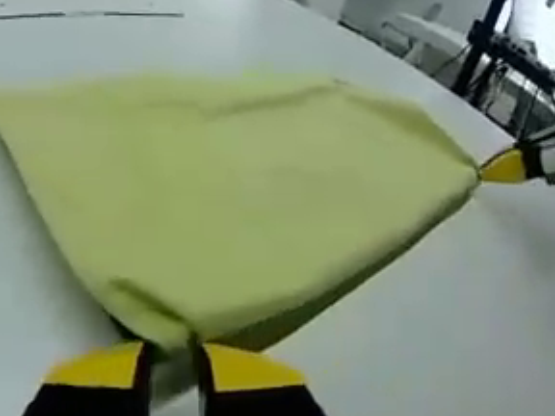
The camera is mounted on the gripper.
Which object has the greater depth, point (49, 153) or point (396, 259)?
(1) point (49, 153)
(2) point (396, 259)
(2)
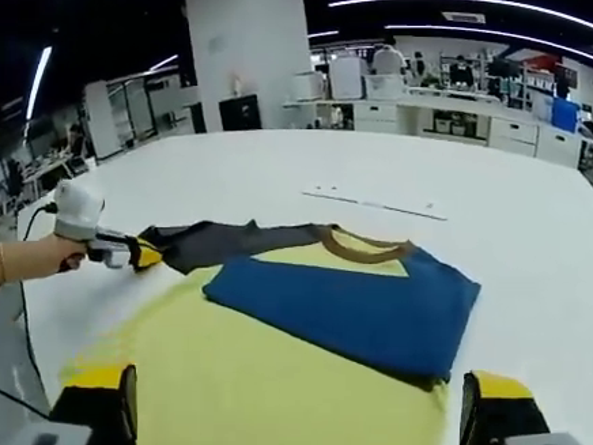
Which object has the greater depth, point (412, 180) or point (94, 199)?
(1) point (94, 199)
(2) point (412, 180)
(2)
